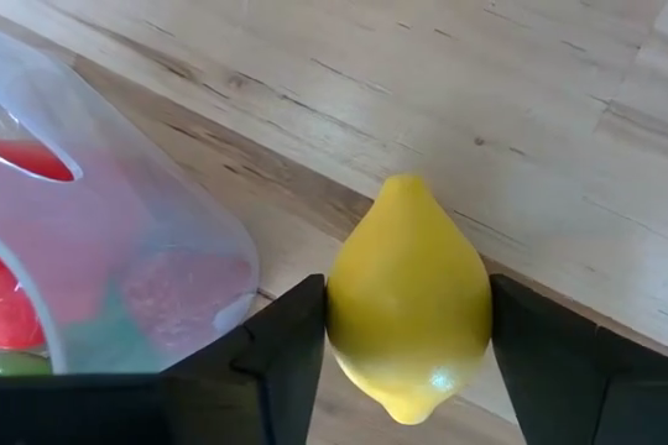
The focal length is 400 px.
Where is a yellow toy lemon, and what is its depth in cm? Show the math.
Position in the image: (408, 288)
Endpoints: (346, 240), (476, 369)
Apparent span = sqrt((476 - 346)**2 + (369 - 240)**2) = 183 px
Physical span ~ 4.4 cm
Depth = focal length * physical span / apparent span = 400 * 4.4 / 183 = 9.6 cm
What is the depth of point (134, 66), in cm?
14.0
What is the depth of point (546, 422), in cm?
7.7
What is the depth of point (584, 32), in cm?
11.5
